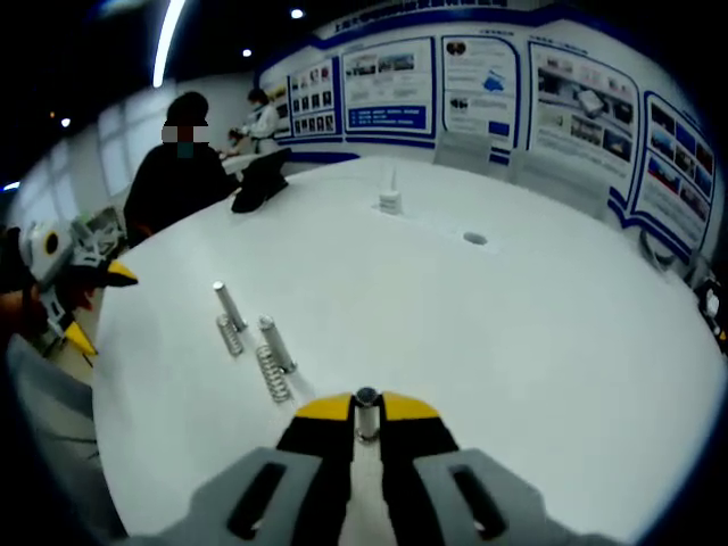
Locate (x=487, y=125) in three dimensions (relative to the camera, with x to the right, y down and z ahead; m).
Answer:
(0.966, -1.259, 1.461)

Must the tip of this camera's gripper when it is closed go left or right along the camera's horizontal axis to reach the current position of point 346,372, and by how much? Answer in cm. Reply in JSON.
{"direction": "left", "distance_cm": 2.2}

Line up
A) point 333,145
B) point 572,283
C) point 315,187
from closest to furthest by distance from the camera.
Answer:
point 572,283
point 315,187
point 333,145

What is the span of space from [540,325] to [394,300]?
6.64 inches

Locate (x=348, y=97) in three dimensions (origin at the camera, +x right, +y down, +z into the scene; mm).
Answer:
(-222, -2108, 2148)

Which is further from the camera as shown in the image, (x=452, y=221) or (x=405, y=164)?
(x=405, y=164)

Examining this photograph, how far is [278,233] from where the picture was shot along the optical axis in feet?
1.288

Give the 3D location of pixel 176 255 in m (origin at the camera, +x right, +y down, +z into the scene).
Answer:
(-0.381, -0.051, 0.364)

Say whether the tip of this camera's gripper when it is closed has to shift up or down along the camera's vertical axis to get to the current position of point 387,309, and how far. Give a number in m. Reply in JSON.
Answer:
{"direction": "up", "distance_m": 0.033}

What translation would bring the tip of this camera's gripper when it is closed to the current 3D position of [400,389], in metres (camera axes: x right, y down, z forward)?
(0.021, 0.022, 0.045)

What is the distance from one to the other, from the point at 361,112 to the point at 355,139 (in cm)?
35.6

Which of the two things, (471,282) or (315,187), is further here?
(315,187)

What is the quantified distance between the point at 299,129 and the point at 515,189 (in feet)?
11.116

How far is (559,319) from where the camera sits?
0.213 metres

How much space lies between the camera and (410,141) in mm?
2038

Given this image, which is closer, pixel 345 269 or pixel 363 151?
pixel 345 269

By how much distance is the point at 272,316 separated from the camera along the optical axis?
23.5cm

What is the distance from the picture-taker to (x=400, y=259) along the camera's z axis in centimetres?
31.2

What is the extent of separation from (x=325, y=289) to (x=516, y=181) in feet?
2.797

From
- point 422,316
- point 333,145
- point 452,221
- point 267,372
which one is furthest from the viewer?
point 333,145

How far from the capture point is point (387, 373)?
0.600 ft

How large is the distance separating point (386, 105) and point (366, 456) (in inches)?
103.48

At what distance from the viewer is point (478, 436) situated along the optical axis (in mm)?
132

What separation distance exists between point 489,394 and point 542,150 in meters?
1.976

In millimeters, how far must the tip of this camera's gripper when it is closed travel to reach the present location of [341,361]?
73

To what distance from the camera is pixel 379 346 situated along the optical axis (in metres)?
0.205

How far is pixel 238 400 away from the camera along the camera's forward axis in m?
0.158
